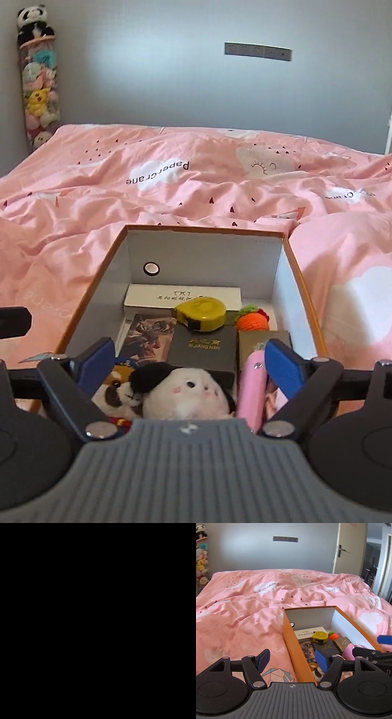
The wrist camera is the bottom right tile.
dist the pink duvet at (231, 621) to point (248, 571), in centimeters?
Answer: 82.8 centimeters.
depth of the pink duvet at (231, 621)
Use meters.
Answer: 0.401 meters.
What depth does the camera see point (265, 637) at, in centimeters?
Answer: 38.1 centimeters.
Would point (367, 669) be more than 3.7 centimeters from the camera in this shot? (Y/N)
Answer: Y.
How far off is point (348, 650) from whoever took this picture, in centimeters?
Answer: 30.5 centimeters.
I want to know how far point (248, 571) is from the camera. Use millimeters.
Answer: 1019 millimeters.
